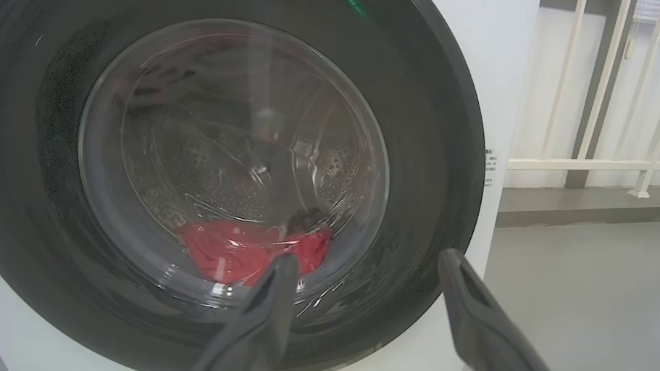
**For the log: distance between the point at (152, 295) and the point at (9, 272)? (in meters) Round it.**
0.12

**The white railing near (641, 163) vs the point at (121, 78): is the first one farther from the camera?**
Yes

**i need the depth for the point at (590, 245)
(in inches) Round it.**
46

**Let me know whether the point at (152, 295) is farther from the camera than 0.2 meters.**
Yes

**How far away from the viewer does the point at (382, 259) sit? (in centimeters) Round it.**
39

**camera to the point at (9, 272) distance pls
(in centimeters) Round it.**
34

